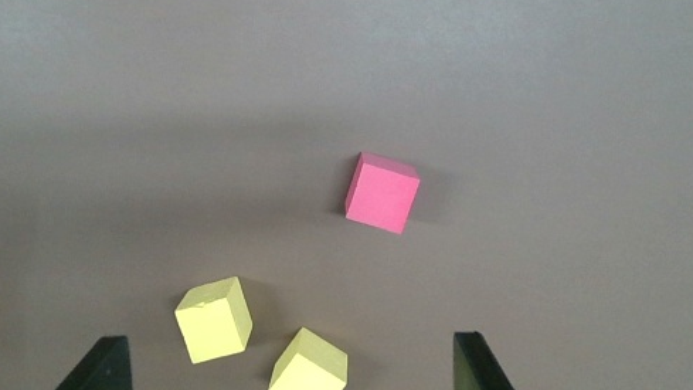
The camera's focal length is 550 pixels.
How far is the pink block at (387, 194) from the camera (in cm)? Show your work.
Actual size ≈ 6.2 cm
Endpoints: (352, 183), (412, 202)
Apparent size = √((412 − 352)² + (202 − 183)²) = 63 px
Distance from the camera = focal length × actual size / apparent size = 550 × 6.2 / 63 = 54.1 cm
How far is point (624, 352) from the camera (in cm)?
62.2
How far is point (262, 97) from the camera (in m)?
0.59
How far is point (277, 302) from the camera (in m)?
0.63
